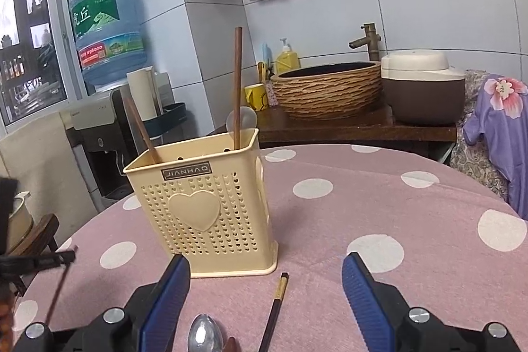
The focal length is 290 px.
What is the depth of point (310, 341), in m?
0.23
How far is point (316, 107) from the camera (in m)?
0.83
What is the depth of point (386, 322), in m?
0.07
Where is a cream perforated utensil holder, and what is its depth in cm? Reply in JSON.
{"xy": [210, 208], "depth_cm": 29.5}
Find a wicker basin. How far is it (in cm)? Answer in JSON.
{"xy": [328, 90], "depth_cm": 78.1}
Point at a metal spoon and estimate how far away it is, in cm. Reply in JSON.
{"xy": [205, 339], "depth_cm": 24.0}
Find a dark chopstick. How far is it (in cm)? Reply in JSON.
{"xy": [267, 331], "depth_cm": 25.2}
